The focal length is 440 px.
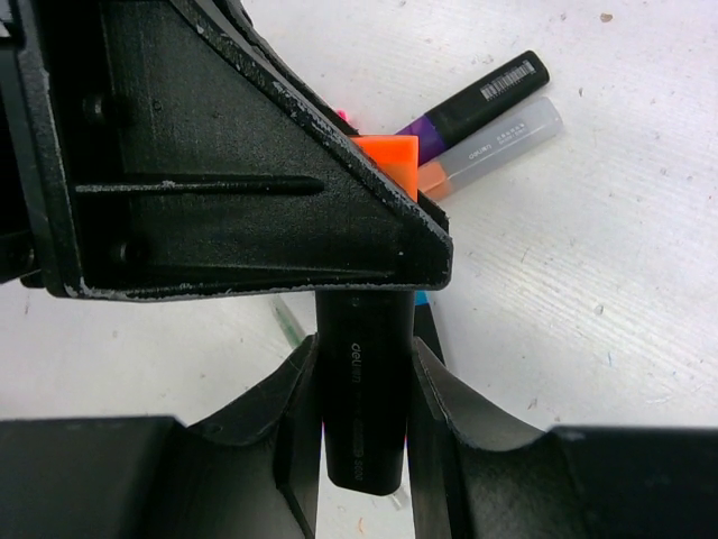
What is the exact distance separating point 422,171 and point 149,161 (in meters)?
0.19

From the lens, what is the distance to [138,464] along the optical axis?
0.104 ft

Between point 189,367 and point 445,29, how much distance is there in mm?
292

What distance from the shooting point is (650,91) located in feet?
0.82

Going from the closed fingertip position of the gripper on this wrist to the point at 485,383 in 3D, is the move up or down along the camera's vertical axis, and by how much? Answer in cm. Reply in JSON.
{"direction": "down", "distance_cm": 4.5}

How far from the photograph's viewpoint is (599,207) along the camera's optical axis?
25.2 centimetres

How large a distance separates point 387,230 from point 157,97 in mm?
55

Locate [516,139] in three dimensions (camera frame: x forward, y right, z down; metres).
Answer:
(0.256, 0.087, -0.080)

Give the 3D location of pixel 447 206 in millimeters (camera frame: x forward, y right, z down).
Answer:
(277, 49, -44)

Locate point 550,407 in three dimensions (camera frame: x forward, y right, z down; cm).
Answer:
(24.9, 10.3, 7.4)

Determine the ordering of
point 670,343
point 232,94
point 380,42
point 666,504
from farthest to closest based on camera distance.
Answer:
point 380,42 → point 670,343 → point 232,94 → point 666,504

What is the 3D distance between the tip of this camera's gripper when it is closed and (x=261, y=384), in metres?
0.05

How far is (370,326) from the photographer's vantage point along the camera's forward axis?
0.378 feet

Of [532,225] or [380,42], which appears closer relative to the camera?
[532,225]

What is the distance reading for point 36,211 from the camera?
0.09 meters

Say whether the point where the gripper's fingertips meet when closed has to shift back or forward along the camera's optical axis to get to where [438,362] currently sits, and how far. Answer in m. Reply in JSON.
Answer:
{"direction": "back", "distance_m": 0.029}

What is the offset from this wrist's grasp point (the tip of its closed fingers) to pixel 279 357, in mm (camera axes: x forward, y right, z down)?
(149, -58, 37)

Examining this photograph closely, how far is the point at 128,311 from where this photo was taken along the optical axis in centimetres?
33.7

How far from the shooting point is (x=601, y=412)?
0.24 m

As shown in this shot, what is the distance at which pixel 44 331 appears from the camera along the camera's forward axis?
1.176 ft

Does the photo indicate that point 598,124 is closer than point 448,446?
No

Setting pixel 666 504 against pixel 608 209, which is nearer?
pixel 666 504

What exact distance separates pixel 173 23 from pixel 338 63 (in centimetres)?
24.4

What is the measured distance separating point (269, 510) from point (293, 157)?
6.6cm

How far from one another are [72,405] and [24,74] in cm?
34.4

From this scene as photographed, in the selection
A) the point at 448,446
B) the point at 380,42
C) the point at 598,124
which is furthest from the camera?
the point at 380,42

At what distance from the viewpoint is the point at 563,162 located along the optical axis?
260 millimetres
